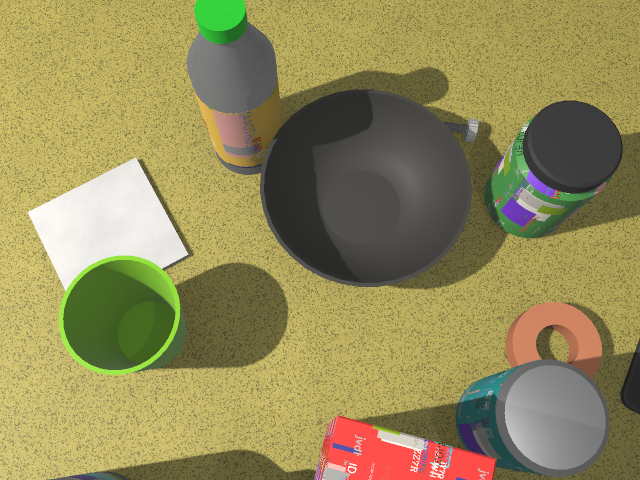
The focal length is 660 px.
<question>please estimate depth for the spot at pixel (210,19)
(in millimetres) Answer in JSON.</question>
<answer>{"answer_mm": 381}</answer>
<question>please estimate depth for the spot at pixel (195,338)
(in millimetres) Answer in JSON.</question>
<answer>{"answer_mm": 510}</answer>
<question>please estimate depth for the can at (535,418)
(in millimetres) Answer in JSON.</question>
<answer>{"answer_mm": 377}</answer>
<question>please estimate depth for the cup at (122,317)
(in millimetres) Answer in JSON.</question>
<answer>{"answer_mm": 510}</answer>
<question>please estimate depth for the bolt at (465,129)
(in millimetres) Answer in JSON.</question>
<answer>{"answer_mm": 550}</answer>
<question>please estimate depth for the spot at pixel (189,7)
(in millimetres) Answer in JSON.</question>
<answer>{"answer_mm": 596}</answer>
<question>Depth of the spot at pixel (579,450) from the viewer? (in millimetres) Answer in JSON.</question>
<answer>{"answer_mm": 372}</answer>
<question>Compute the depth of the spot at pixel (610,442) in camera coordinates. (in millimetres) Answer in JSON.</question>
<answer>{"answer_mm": 491}</answer>
